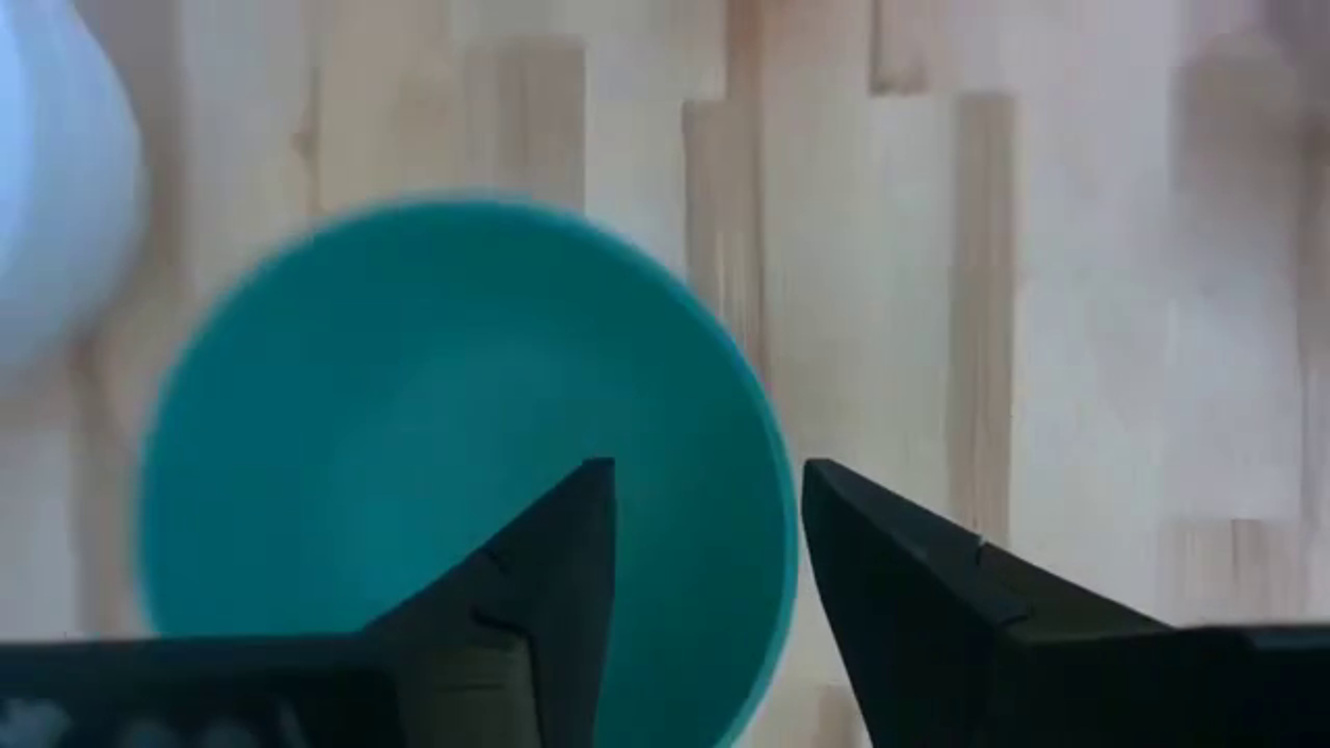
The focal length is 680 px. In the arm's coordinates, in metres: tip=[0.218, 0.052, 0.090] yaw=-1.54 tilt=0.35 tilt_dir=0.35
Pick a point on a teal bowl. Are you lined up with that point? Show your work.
Teal bowl: at (460, 350)
Spot straight below the gripper: (730, 442)
Error right in the picture ≈ -0.078 m
Error up in the picture ≈ 0.021 m
Picture right, in the arm's axes = (cos(yaw), sin(yaw)) = (cos(-1.54), sin(-1.54)) = (0.031, -1.000)
Picture up, in the arm's axes = (-sin(yaw), cos(yaw)) = (1.000, 0.031)
Move = error right * picture right + error up * picture up = -0.078 * (0.031, -1.000) + 0.021 * (1.000, 0.031) = (0.019, 0.079) m
Goal = tip + move = (0.218, 0.052) + (0.019, 0.079) = (0.237, 0.131) m
Length of the move = sqrt(0.019^2 + 0.079^2) = 0.081 m
Lined up (within 0.02 m)? 0.081 >= 0.02, so no
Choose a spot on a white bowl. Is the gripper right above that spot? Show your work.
White bowl: at (71, 148)
Spot straight below the gripper: (730, 442)
Error right in the picture ≈ -0.162 m
Error up in the picture ≈ 0.071 m
Picture right, in the arm's axes = (cos(yaw), sin(yaw)) = (cos(-1.54), sin(-1.54)) = (0.031, -1.000)
Picture up, in the arm's axes = (-sin(yaw), cos(yaw)) = (1.000, 0.031)
Move = error right * picture right + error up * picture up = -0.162 * (0.031, -1.000) + 0.071 * (1.000, 0.031) = (0.066, 0.164) m
Goal = tip + move = (0.218, 0.052) + (0.066, 0.164) = (0.284, 0.216) m
Length of the move = sqrt(0.066^2 + 0.164^2) = 0.177 m
Lined up (within 0.02 m)? 0.177 >= 0.02, so no
